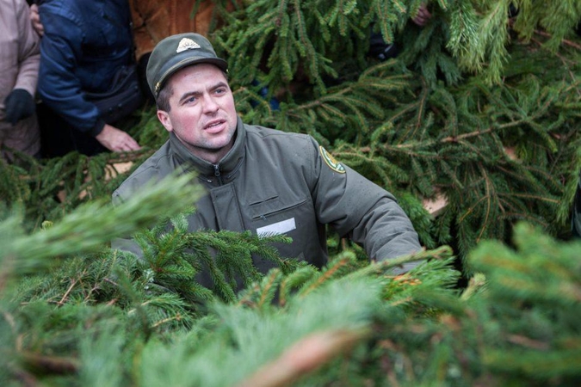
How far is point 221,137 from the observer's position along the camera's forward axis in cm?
230

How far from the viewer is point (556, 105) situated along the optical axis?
2.99m

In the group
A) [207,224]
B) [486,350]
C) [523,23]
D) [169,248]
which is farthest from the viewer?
[523,23]

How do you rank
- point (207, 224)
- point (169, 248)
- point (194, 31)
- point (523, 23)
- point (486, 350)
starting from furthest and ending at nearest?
point (194, 31)
point (523, 23)
point (207, 224)
point (169, 248)
point (486, 350)

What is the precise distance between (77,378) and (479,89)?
9.74 feet

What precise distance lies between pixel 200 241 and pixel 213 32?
6.63 feet

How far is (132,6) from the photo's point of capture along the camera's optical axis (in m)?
3.44

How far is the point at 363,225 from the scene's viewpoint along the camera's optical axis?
229 cm

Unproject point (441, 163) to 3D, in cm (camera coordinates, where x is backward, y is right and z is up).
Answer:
(-296, 78, 15)

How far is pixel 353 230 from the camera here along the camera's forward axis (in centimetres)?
236

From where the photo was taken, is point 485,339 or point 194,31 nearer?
point 485,339

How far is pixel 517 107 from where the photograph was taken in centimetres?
305

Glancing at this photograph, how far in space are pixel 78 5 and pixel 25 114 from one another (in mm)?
630

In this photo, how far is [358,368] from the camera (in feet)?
2.16

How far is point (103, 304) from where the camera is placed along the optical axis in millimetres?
1164

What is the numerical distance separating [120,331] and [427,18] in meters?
2.63

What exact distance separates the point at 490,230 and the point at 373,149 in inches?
28.1

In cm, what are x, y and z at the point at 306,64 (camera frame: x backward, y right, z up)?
(-306, 9, 69)

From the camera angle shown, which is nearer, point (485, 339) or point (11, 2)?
point (485, 339)

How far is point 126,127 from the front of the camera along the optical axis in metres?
3.46

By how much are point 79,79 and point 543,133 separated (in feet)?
8.15

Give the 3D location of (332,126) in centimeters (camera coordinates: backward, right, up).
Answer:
(-319, 23, 37)

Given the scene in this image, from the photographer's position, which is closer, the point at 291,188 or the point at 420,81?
the point at 291,188
